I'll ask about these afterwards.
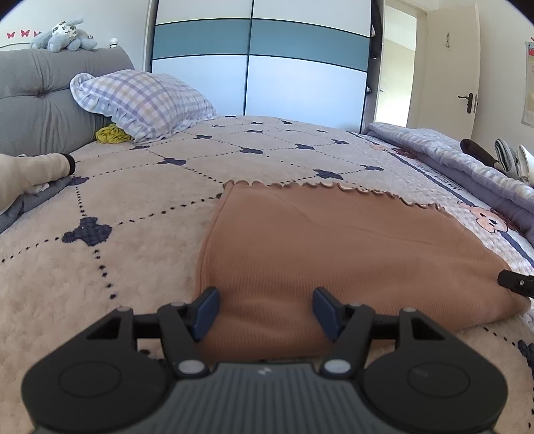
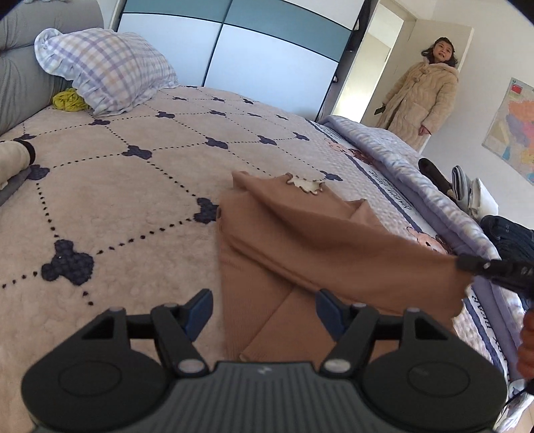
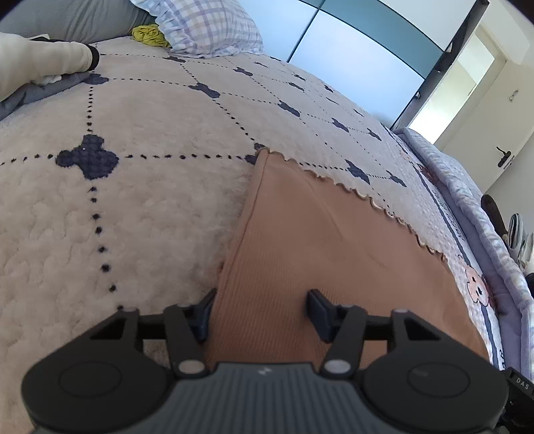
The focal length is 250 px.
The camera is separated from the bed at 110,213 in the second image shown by 0.267 m.
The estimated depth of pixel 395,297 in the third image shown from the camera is 0.208 m.
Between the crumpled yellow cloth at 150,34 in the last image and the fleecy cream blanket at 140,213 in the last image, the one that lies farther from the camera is the crumpled yellow cloth.
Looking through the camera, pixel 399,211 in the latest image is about 0.403 m away.
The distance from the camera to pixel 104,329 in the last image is 0.074 m.
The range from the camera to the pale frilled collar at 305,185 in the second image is 0.496 m.
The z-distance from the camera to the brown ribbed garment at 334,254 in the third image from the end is 0.183 m.
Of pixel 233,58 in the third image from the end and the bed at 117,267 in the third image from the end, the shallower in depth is the bed at 117,267 in the third image from the end.
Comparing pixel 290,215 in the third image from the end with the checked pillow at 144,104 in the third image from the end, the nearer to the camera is pixel 290,215 in the third image from the end.
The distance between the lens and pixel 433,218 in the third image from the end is 0.290 m.
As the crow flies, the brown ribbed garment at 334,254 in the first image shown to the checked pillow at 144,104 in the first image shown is 0.750 m.
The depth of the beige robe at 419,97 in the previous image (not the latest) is 1.370 m.
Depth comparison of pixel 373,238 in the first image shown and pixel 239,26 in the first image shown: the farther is pixel 239,26 in the first image shown.
